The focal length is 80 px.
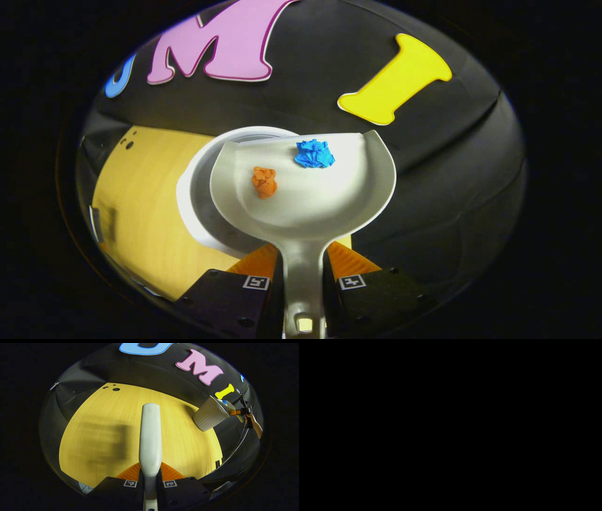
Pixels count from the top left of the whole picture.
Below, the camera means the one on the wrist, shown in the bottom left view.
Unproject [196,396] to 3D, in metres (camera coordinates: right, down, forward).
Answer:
(0.448, -0.346, 0.545)

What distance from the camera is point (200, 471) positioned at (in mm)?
265

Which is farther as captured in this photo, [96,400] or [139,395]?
[139,395]

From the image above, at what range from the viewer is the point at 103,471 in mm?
167

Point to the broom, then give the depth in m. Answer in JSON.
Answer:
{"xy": [150, 436], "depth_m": 0.113}

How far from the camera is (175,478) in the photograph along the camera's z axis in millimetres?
75

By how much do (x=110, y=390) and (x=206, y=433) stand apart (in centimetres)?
81.1

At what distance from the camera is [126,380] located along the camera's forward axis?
1.553 feet

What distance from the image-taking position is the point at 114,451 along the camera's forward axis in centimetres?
22.2

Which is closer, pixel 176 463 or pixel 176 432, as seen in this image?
pixel 176 463

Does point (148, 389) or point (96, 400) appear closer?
point (96, 400)

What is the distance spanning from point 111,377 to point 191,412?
770mm

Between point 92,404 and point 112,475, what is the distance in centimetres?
38.9

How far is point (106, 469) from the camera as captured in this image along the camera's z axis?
0.578ft

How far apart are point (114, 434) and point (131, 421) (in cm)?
10.0

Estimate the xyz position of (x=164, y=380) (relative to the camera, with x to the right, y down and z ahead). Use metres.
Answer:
(0.116, -0.421, 0.455)

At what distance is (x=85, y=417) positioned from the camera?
0.814 feet

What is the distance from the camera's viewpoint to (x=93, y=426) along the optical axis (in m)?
0.242
